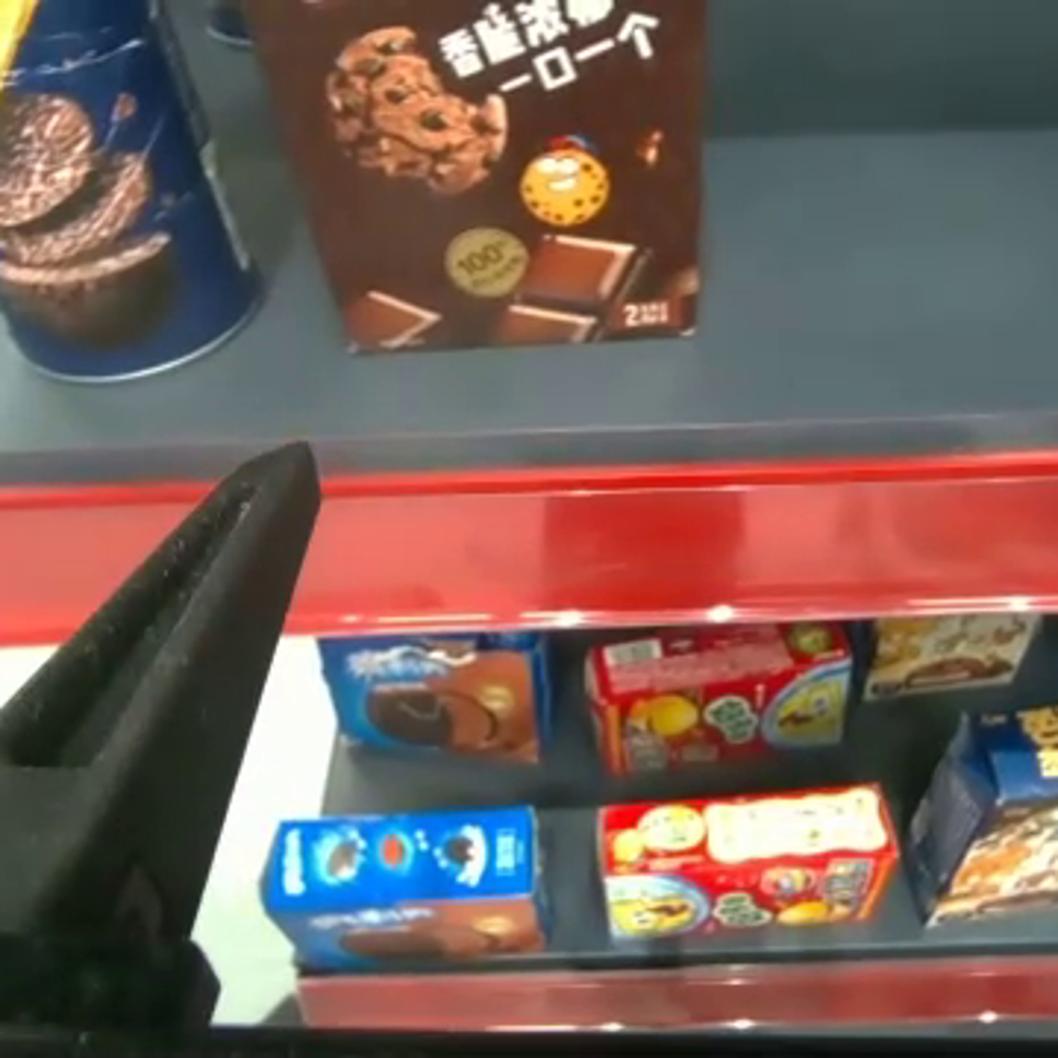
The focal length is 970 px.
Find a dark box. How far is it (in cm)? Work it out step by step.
Location: (492, 121)
Edge pixels: (301, 176), (700, 176)
Apparent size = 700 − 301 = 399 px
Actual size ≈ 8.3 cm
Depth = focal length × actual size / apparent size = 970 × 8.3 / 399 = 20.2 cm
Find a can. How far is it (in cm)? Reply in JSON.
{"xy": [30, 98], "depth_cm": 18.5}
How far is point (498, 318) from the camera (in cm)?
22.9
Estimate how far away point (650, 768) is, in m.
0.588
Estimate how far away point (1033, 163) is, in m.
0.310
